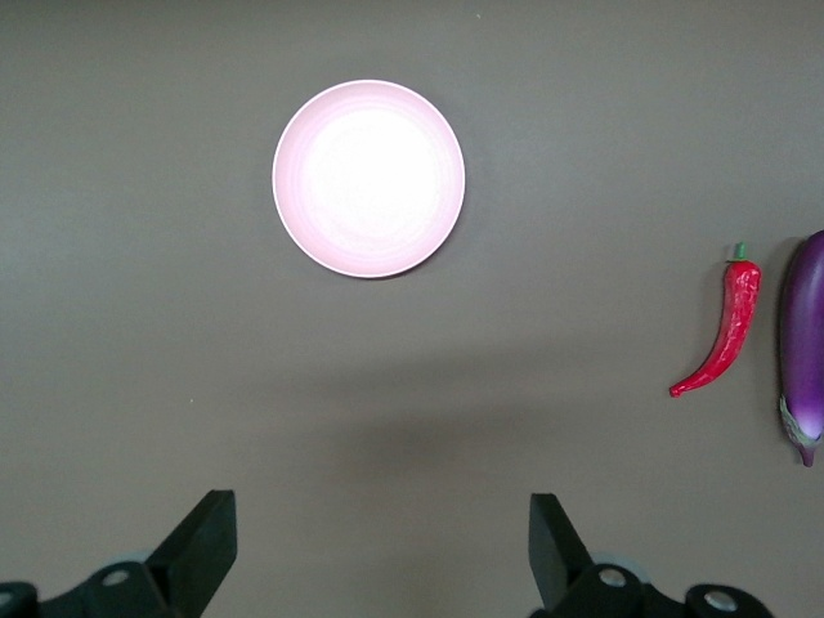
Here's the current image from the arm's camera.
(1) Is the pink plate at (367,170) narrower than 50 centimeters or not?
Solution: Yes.
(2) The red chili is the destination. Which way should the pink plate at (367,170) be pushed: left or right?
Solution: Right.
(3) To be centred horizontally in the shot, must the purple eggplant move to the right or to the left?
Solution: Left.
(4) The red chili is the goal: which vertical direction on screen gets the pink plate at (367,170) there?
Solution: Down.
